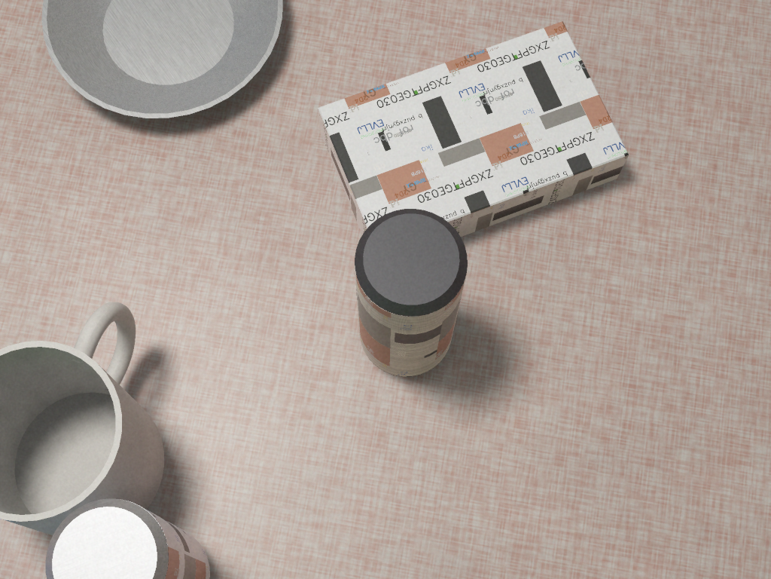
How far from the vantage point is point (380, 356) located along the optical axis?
0.616 m

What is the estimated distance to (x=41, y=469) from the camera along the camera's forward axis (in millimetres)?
628

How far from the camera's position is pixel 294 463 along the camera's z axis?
633mm

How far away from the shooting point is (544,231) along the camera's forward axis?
0.674 m

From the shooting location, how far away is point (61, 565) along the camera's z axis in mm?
486

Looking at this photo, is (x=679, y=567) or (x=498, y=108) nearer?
(x=679, y=567)

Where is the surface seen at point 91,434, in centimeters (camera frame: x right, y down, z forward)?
(-16.4, 8.1, 63.4)

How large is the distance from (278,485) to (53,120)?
0.265 m

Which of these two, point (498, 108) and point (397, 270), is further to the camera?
point (498, 108)

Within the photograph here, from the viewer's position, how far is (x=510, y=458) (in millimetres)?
634

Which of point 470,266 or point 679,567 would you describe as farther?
point 470,266

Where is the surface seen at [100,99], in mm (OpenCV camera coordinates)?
(-169, -113, 674)

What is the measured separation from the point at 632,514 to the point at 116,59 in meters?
0.411

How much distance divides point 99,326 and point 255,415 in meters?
0.118

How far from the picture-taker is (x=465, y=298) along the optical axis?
0.662m

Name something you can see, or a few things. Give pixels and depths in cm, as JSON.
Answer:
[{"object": "box", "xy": [476, 136], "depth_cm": 65.2}]

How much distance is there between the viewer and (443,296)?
1.716 ft

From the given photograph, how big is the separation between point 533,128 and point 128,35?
260 mm
